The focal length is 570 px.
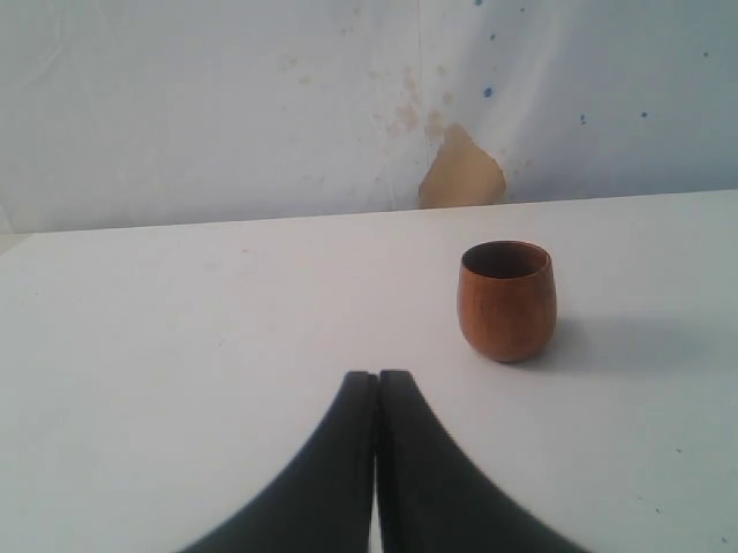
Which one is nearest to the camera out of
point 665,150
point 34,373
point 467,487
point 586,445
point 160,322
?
point 467,487

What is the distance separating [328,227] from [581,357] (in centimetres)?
37.9

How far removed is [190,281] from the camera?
0.622 m

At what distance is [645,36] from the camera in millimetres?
658

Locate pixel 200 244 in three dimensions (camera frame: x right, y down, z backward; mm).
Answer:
(-210, -8, -714)

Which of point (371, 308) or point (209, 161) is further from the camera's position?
point (209, 161)

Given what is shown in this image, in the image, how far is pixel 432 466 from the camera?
0.261 ft

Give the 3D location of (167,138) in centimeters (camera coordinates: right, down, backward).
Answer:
(-26.3, -14.8, -75.3)

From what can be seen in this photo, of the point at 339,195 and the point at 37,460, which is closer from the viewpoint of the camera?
the point at 37,460

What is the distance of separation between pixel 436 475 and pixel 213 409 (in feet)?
1.240

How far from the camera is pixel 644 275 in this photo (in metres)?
0.532

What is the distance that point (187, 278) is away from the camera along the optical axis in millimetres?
631

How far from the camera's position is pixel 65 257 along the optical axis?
28.54 inches

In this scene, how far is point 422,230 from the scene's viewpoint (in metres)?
0.684

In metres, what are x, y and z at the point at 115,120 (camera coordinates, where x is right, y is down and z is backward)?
(-0.327, -0.170, -0.746)

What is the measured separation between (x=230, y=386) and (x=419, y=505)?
1.312 ft

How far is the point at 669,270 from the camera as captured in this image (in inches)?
21.08

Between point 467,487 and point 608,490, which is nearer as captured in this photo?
point 467,487

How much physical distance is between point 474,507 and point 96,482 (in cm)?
37.5

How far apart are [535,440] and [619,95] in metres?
0.490

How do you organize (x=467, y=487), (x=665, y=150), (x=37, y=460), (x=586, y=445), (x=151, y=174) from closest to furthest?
(x=467, y=487) < (x=586, y=445) < (x=37, y=460) < (x=665, y=150) < (x=151, y=174)

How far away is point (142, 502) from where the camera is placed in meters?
0.351

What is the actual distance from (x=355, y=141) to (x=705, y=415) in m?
0.503
